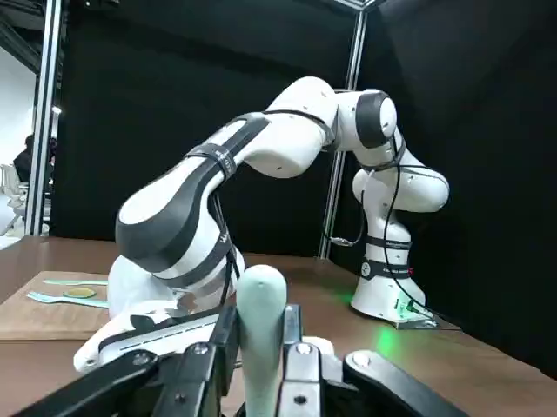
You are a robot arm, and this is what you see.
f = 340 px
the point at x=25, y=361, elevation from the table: 0 in.
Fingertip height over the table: 9 in.
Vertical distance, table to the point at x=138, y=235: 9 in.
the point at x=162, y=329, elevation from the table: 5 in.
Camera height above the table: 12 in.
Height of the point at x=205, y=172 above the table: 12 in.
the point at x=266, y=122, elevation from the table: 16 in.
